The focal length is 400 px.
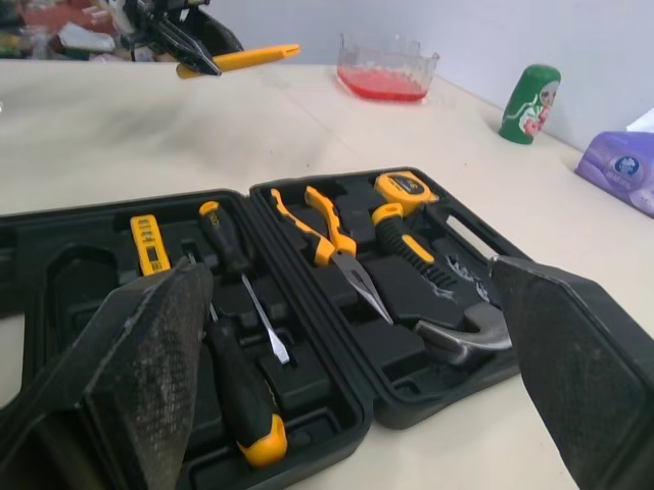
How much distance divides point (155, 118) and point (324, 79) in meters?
0.362

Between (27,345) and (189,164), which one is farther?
(189,164)

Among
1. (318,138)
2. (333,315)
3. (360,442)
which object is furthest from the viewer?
(318,138)

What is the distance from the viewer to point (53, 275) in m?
0.260

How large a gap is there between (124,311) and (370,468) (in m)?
0.182

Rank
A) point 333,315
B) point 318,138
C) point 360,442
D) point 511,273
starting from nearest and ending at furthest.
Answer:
point 511,273 → point 360,442 → point 333,315 → point 318,138

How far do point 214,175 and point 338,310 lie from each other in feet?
0.765

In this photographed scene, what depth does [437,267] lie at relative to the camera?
0.300 meters

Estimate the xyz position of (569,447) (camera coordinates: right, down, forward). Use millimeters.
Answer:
(43, 35, 70)

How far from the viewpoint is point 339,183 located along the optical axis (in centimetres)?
38.8

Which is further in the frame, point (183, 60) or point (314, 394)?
point (183, 60)

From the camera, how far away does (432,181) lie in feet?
1.356

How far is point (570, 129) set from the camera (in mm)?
659

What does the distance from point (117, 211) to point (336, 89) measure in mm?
511

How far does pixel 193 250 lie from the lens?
0.968 feet

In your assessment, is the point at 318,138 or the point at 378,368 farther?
the point at 318,138

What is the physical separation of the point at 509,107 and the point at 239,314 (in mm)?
580

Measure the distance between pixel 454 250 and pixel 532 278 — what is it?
25.2cm

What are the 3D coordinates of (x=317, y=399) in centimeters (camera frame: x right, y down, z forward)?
(-0.5, 8.3, 21.5)

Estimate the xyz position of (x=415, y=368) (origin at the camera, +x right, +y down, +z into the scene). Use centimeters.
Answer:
(5.3, 7.3, 23.9)

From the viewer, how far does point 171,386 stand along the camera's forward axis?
0.231 ft

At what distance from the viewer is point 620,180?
526 millimetres

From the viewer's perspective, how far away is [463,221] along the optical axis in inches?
14.53
